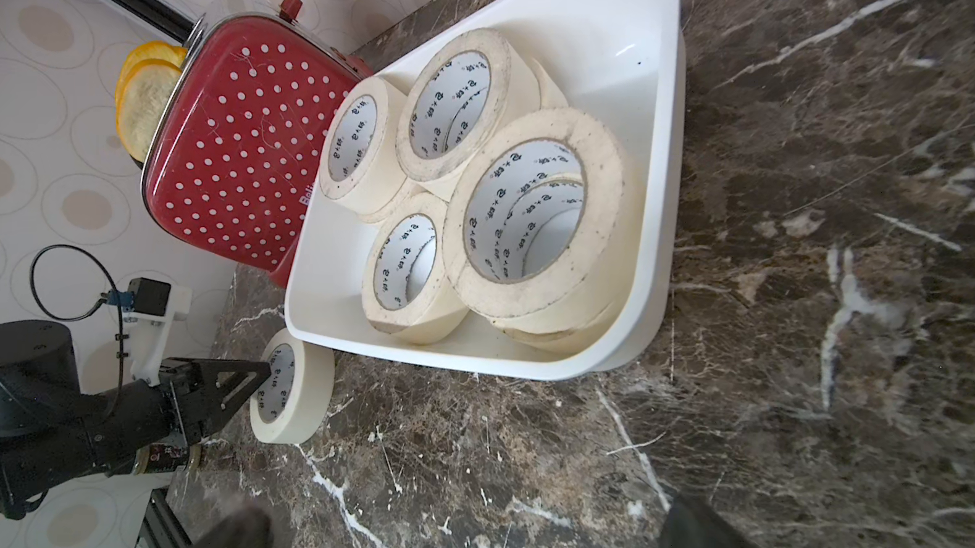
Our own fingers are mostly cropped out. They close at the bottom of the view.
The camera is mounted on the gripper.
Question: Question for the scene: gripper goes 200 mm ahead in its facing direction — is the top art tape roll at pixel (473, 89) still beyond it? True or false?
Answer: true

Question: Question for the scene: gripper goes 740 mm ahead in its facing direction — is the red dotted toaster at pixel (263, 86) still beyond it? True or false?
Answer: false

Question: Looking down from my wrist, is the red dotted toaster at pixel (263, 86) off to my left? True or false?
Answer: true

Question: Aligning with the top art tape roll at pixel (473, 89). Lateral correction? Vertical correction?
Answer: 0 mm to the right, 71 mm up

